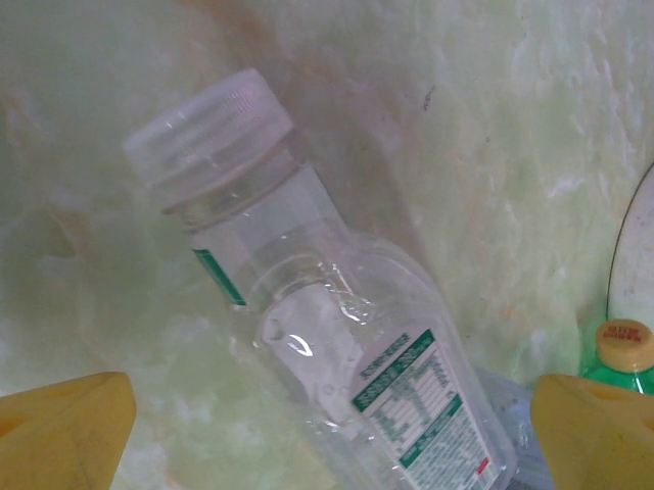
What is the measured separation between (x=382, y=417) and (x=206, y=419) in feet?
0.23

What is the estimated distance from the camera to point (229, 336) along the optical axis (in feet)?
0.47

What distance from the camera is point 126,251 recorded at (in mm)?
121

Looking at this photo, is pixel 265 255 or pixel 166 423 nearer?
pixel 265 255

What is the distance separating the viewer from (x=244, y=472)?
15.4cm

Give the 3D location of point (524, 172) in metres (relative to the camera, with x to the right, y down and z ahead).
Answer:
(0.109, -0.040, 0.221)

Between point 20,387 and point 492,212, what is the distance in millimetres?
207

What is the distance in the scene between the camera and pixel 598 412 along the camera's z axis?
7.1 centimetres

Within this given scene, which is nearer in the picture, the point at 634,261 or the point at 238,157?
the point at 238,157

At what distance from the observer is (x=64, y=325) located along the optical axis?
0.12 m

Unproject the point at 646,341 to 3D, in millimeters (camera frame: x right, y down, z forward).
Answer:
(189, 57, 235)

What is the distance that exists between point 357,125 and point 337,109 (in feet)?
0.03

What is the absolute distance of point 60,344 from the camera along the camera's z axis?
115 mm

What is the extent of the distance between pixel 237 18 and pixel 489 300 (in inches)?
7.18

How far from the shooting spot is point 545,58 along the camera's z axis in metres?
0.22

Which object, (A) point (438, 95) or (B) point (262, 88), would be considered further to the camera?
(A) point (438, 95)

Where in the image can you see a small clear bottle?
(327, 347)

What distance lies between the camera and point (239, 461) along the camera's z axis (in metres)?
0.15
